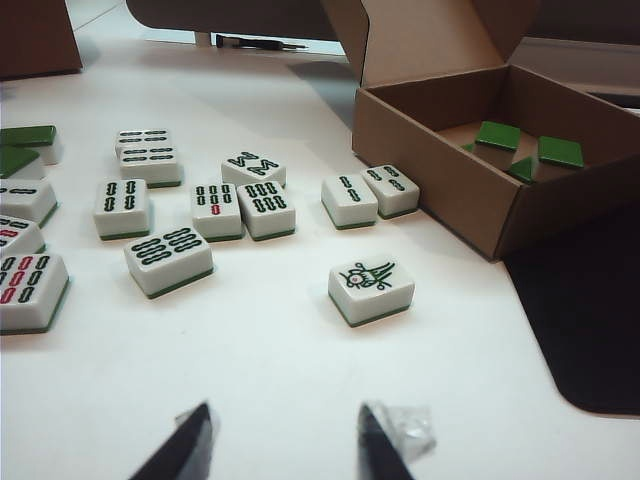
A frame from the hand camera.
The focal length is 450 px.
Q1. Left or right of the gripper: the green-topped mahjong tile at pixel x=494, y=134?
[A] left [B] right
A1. [B] right

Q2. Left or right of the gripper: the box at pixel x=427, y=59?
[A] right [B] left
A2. [A] right

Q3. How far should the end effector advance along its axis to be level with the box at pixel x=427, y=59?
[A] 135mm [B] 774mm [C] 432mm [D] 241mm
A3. [C] 432mm

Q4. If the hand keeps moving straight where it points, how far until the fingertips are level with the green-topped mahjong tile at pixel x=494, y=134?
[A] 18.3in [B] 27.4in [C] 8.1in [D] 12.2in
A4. [D] 12.2in

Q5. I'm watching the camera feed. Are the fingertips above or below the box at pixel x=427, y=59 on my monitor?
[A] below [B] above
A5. [A] below

